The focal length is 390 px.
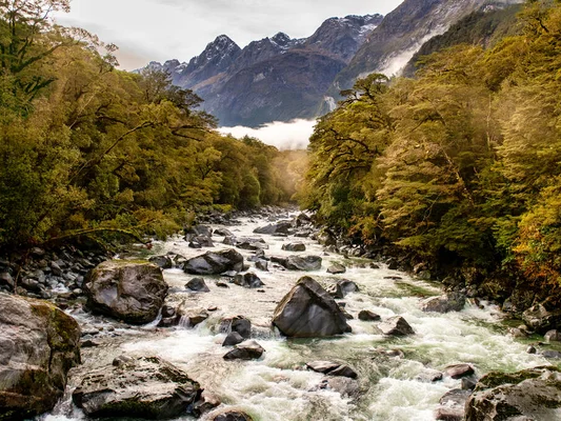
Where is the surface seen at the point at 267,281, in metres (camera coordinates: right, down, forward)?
(-0.59, 3.39, 18.53)

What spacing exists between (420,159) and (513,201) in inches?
207

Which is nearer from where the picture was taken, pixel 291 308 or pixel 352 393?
pixel 352 393

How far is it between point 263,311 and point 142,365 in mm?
6017

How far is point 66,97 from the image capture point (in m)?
19.4

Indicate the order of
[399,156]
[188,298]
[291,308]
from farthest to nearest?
[399,156] → [188,298] → [291,308]

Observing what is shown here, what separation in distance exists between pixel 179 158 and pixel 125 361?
2643 centimetres

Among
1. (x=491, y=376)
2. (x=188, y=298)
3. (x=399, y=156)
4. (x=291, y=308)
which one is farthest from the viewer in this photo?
(x=399, y=156)

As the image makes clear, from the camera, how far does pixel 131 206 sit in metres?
21.6

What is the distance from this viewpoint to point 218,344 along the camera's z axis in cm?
1088

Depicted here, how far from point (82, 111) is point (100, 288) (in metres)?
10.2

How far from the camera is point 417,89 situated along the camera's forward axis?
1996 centimetres

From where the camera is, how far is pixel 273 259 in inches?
910

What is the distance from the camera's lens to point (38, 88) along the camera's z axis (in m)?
17.0

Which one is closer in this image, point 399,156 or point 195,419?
point 195,419

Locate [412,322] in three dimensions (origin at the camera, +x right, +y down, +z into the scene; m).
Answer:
(4.51, 3.84, 13.15)

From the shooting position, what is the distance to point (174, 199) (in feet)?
98.2

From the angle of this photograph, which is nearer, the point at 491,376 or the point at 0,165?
the point at 491,376

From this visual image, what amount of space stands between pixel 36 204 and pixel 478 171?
18.7 metres

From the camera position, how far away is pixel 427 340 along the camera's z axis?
38.2 feet

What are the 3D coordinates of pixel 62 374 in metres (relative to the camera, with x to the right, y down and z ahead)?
(-4.23, 3.19, 7.68)

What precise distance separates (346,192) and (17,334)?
26252 millimetres

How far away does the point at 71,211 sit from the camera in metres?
16.1
